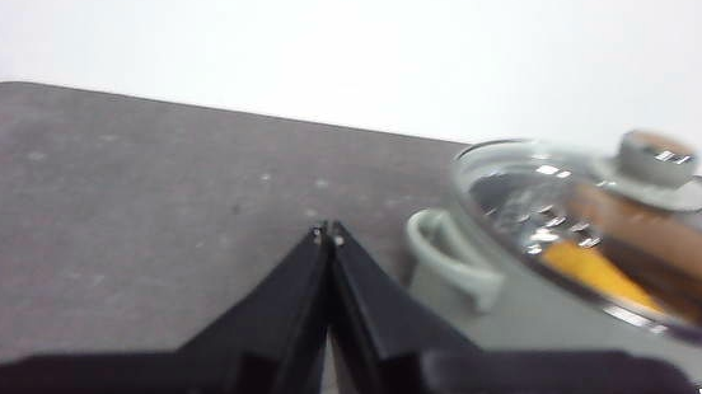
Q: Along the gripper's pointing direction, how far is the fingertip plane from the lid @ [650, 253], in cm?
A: about 25.5 cm
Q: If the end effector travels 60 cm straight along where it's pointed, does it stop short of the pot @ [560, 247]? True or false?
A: false
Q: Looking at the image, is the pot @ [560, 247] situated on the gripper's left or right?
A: right
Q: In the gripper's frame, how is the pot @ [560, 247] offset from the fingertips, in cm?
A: 18.5 cm right, then 18.1 cm down, then 28.2 cm forward
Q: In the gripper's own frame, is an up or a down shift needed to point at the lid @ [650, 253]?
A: down
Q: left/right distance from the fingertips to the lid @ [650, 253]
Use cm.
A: 24.0 cm right
